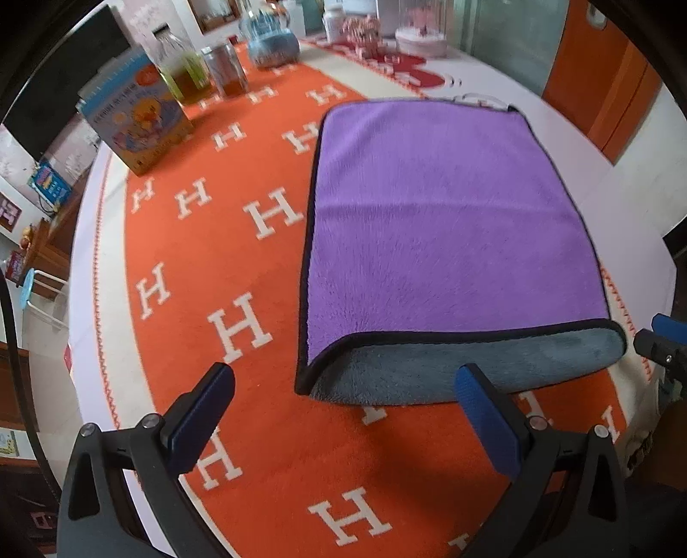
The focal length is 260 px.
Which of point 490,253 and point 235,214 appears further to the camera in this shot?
point 235,214

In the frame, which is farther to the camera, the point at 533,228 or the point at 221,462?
the point at 533,228

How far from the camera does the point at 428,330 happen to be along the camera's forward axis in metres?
0.18

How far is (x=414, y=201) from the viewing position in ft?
0.70

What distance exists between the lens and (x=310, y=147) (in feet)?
0.85

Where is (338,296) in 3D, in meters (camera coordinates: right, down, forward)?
(-0.002, 0.004, 0.192)

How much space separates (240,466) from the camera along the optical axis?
0.528 feet

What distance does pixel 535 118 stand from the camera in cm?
26.0

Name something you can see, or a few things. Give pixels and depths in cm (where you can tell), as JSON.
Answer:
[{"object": "purple towel", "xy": [446, 214], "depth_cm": 20.6}, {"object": "orange H-patterned cloth", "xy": [241, 326], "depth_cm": 19.9}, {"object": "picture box", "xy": [137, 115]}, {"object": "blue globe", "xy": [272, 43]}]

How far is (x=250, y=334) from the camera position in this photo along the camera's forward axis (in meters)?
0.20

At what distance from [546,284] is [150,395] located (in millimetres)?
368

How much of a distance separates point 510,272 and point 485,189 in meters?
0.09

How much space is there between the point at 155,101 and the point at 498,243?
461 millimetres

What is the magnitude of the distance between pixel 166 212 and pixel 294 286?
202mm

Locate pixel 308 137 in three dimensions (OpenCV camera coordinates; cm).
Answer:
(-3.9, -17.6, 26.6)

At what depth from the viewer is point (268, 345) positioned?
19.2 cm

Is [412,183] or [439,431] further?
[412,183]

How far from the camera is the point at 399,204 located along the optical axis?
0.21 m
